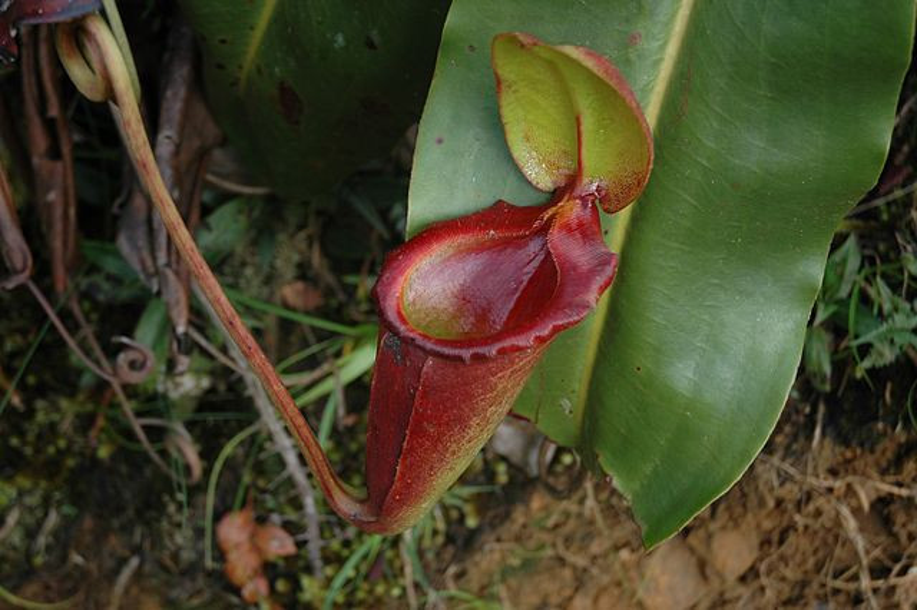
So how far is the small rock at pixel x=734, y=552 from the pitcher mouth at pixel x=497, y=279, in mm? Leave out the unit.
248
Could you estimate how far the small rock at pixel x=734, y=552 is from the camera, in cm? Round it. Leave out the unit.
65
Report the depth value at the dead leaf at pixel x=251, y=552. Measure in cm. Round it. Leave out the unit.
72
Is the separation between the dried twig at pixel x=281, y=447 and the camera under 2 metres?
yes
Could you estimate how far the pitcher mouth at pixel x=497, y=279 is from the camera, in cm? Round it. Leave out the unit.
47
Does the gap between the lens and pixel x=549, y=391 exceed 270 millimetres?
yes
